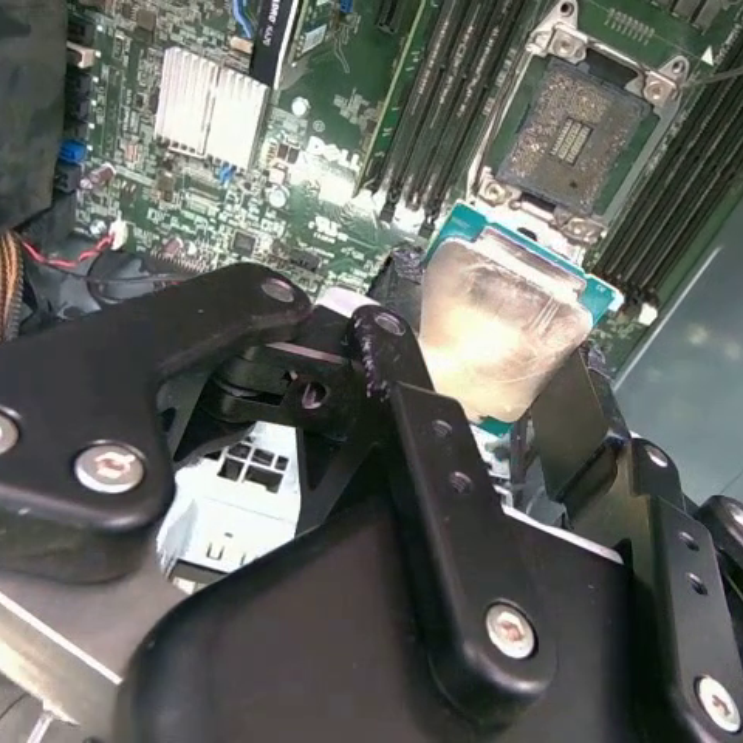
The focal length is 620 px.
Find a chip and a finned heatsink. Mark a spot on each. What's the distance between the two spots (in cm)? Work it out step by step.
Chip: pixel (584, 119), depth ≈ 27.8 cm
Finned heatsink: pixel (209, 115), depth ≈ 27.6 cm
Difference across the image ≈ 17.0 cm
Depth difference = 27.8 − 27.6 = 0.2 cm
Total distance = √(difference across the image² + depth difference²) = √(17.0² + 0.2²) = 17.0 cm
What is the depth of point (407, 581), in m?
0.07
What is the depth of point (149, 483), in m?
0.06
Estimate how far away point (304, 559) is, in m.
0.07
